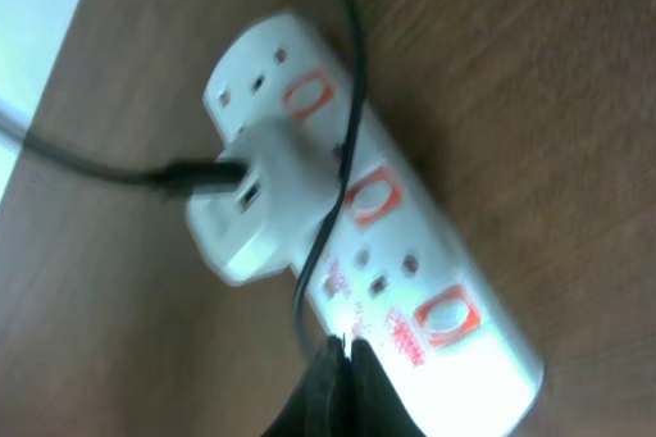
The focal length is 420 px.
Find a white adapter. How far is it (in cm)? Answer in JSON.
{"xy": [253, 223], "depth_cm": 15.7}
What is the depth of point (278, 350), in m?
0.240
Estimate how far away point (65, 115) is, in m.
0.374
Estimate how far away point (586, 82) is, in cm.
14.4
